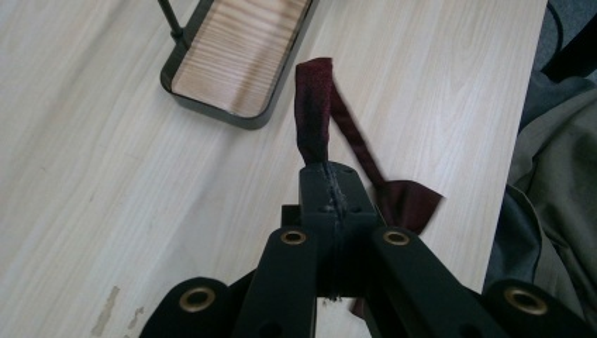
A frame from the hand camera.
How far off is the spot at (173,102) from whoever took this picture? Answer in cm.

28.5 cm

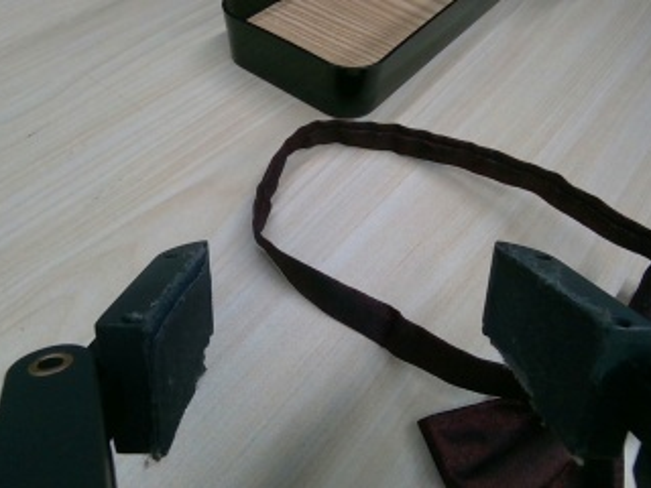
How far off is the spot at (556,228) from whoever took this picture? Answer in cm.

19.6 cm

